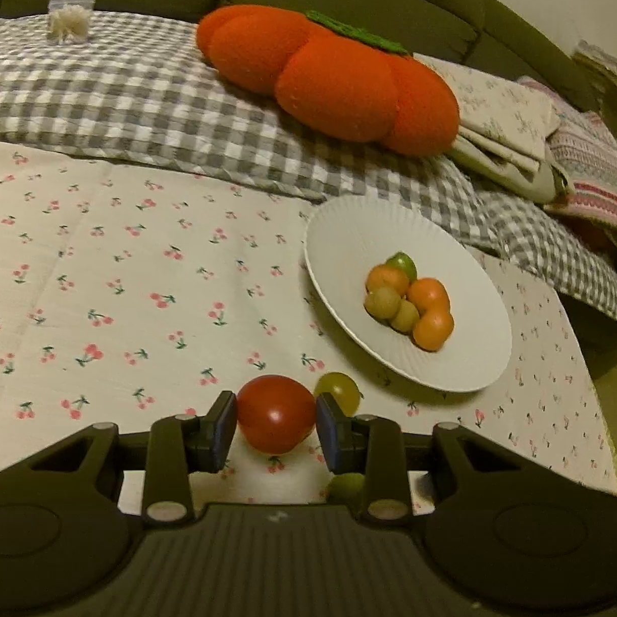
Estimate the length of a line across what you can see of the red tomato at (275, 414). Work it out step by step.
Actual size ≈ 3.6 cm
Edges: (274, 374), (277, 454)
Apparent size = sqrt((277 - 274)^2 + (454 - 374)^2) = 80 px
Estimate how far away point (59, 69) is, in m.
0.302
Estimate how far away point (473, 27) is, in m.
0.622
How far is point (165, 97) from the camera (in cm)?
33.2
